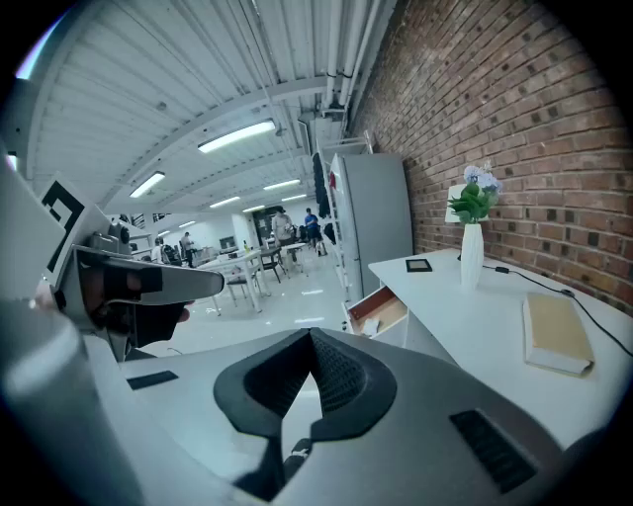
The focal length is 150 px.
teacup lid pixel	no teacup lid in view
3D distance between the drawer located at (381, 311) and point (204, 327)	2240 mm
